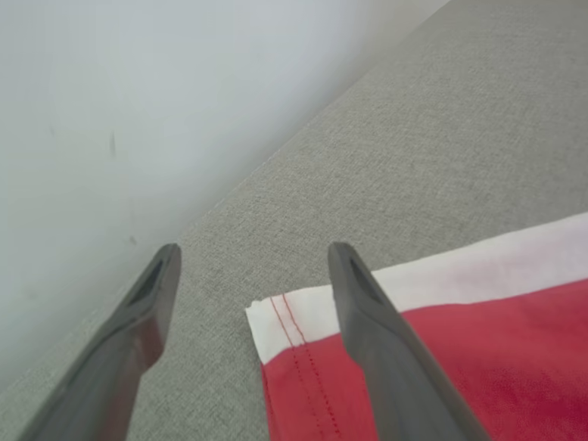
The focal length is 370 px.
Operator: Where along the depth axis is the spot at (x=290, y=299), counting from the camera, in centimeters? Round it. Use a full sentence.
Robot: Relative to the camera, the spot at (x=290, y=299) sits at a depth of 18 centimeters.
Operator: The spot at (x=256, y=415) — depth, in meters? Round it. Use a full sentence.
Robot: Relative to the camera, the spot at (x=256, y=415) sits at a depth of 0.14 meters.
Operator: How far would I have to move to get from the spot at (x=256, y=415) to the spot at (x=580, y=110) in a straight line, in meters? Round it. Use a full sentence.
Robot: The spot at (x=256, y=415) and the spot at (x=580, y=110) are 0.29 meters apart.
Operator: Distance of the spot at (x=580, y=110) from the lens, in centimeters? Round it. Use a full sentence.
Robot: The estimated depth of the spot at (x=580, y=110) from the camera is 28 centimeters.
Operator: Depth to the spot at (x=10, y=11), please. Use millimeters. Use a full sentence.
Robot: From the lens, the spot at (x=10, y=11) is about 208 millimeters away.
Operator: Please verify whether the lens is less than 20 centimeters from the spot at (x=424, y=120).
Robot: no
